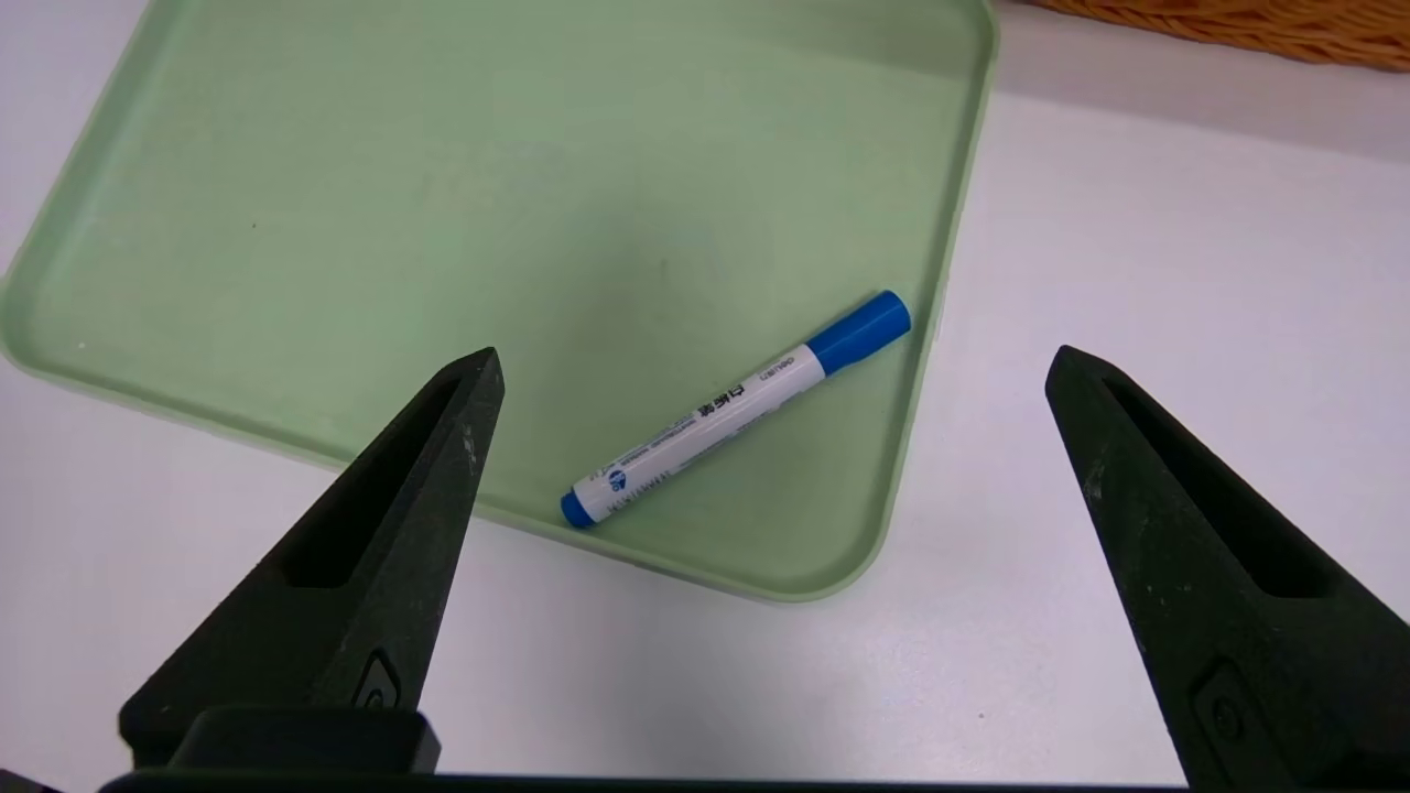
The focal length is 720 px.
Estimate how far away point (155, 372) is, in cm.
30.3
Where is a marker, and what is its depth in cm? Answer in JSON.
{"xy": [735, 409], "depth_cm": 25.8}
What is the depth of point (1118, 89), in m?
0.29
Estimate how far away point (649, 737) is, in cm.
25.1
